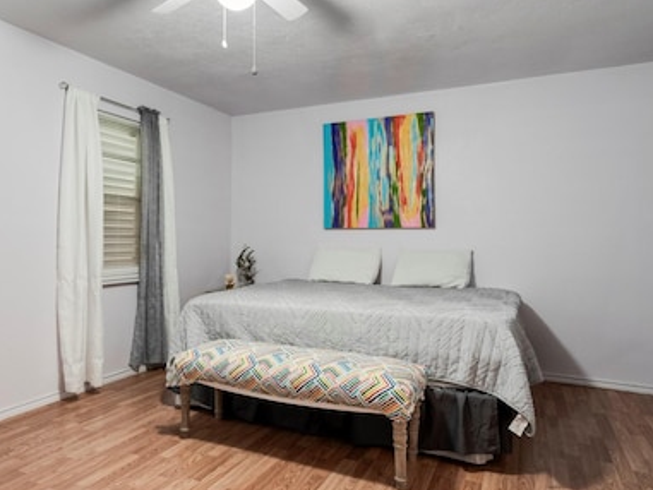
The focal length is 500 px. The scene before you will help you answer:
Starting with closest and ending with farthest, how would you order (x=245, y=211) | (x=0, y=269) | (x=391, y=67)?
(x=0, y=269) → (x=391, y=67) → (x=245, y=211)

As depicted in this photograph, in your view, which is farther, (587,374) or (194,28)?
(587,374)

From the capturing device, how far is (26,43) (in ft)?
9.45

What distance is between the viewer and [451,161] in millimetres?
4492

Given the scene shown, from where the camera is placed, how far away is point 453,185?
14.8ft

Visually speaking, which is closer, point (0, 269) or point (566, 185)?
point (0, 269)

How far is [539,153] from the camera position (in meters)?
4.29

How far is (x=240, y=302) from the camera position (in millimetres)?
3085

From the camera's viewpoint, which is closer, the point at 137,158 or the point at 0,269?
the point at 0,269

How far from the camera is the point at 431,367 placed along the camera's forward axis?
267 centimetres

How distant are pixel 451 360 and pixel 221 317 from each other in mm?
1337

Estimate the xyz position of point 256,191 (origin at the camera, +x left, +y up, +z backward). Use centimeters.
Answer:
(75, 56, -515)

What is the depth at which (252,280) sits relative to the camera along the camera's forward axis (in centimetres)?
509

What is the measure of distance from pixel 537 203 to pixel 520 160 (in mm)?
369

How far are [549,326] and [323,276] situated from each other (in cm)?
181

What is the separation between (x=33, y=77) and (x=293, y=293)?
2.24 meters

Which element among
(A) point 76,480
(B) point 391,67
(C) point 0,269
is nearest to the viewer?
(A) point 76,480

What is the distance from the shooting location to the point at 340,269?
4.57 metres

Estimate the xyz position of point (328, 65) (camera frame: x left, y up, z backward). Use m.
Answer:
(0.01, 1.33, -3.75)

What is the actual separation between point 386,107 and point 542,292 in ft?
6.62

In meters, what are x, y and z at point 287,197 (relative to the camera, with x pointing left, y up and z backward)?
(0.42, 0.48, -5.03)

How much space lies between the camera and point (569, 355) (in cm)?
422

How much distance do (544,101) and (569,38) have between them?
843mm
